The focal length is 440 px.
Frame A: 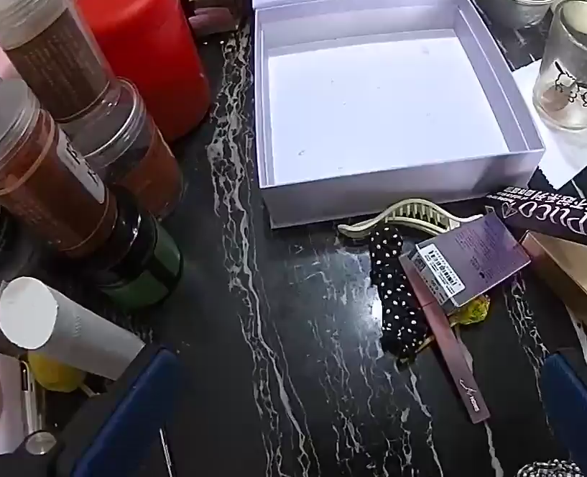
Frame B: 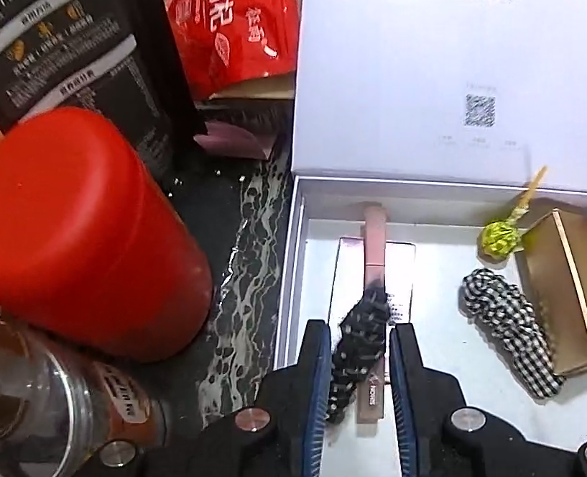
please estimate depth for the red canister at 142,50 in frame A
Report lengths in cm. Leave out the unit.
31.3

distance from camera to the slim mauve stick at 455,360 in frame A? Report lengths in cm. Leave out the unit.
27.5

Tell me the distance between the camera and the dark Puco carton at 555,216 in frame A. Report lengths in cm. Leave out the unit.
24.9

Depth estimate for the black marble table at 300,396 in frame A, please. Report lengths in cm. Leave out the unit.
29.9

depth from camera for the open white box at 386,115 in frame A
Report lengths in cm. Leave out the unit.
38.7

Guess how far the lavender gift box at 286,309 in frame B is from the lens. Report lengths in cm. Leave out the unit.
24.2

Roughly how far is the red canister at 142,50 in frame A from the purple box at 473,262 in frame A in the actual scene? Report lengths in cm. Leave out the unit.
29.5

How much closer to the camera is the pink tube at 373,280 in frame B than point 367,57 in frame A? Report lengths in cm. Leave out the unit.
17.1

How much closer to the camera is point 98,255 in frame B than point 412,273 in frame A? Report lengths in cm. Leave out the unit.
13.3

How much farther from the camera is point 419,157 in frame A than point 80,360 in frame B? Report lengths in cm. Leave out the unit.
15.9

